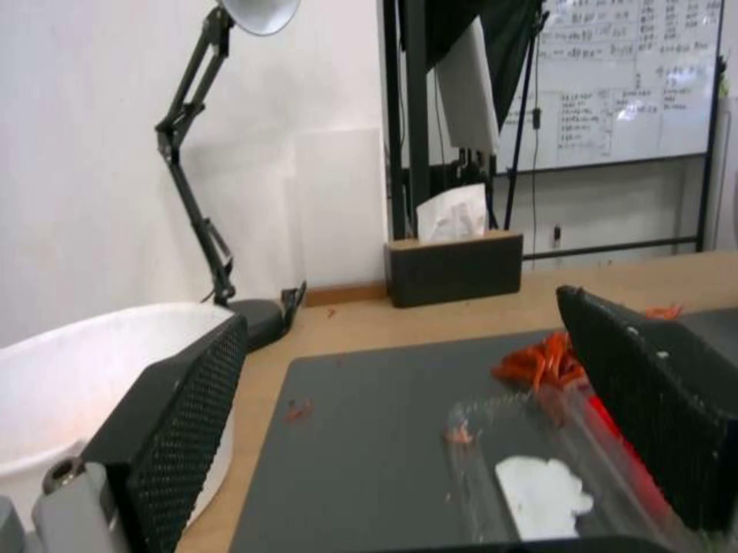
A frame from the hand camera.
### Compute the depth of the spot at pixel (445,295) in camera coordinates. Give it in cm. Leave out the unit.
63.5

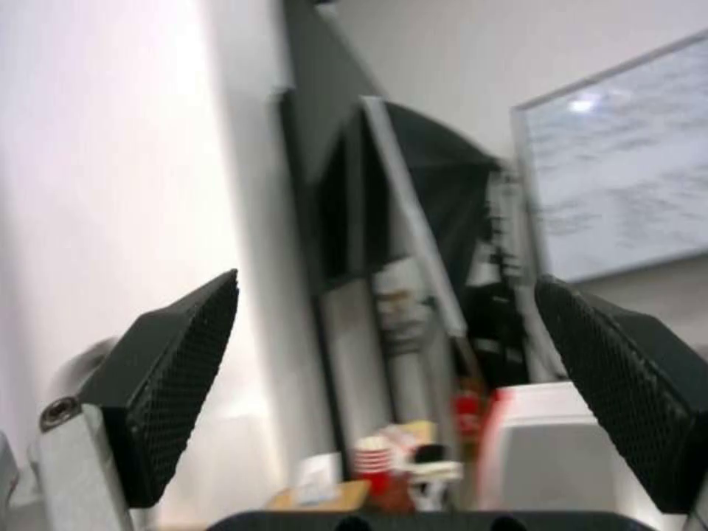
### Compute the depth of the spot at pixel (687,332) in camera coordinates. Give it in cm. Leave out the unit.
217.9

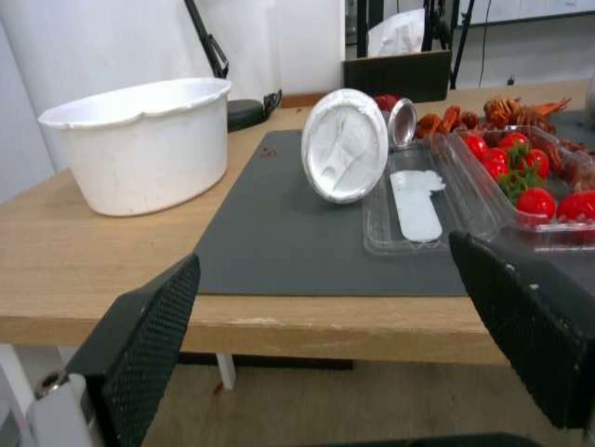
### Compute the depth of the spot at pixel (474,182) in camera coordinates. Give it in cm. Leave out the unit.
28.6

